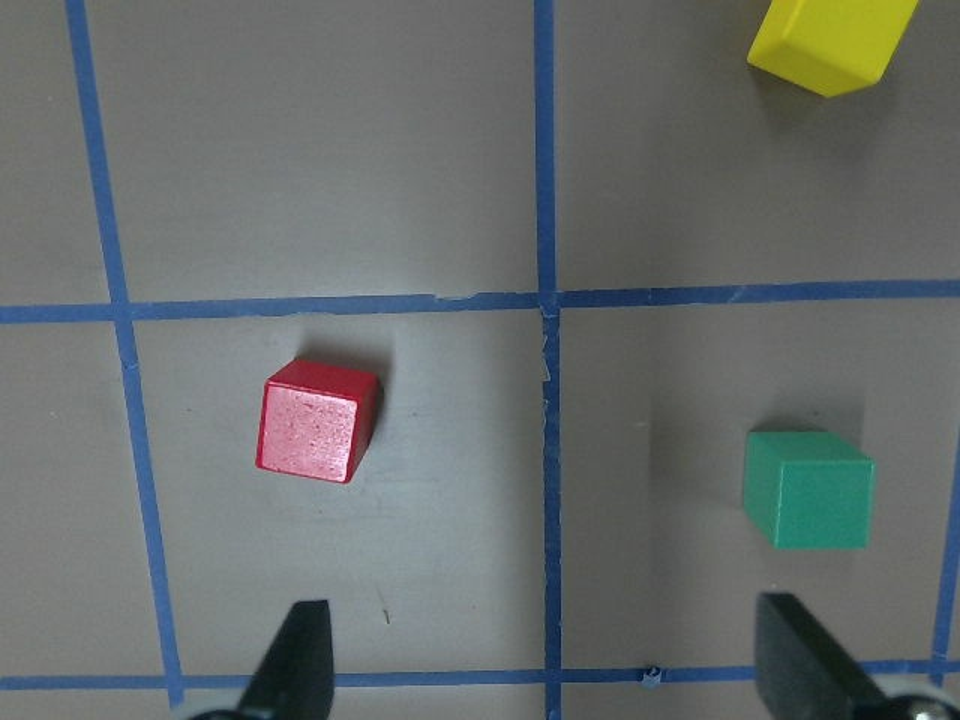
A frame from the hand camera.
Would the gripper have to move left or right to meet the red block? left
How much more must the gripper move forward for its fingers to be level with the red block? 190 mm
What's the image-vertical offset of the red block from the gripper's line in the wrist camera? up 11 mm
